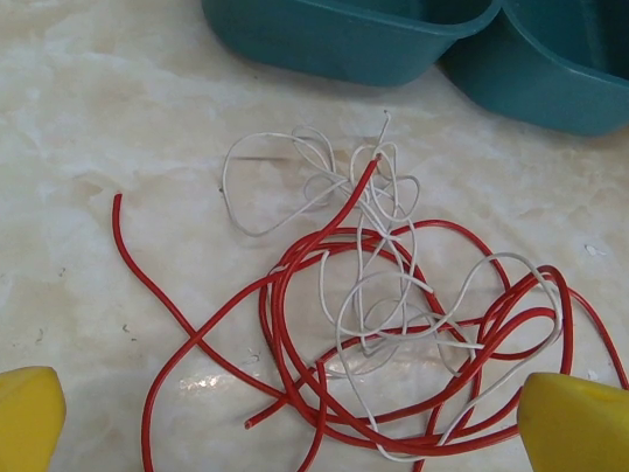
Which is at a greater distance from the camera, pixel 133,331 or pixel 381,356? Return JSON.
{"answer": "pixel 381,356"}
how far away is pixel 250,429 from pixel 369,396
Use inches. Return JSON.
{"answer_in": 2.3}
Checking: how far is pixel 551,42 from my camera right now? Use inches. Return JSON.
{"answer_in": 13.7}
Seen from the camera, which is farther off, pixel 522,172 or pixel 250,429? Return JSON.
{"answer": "pixel 522,172"}
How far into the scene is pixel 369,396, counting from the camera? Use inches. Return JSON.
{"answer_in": 8.8}
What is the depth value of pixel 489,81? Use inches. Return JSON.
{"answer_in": 10.9}
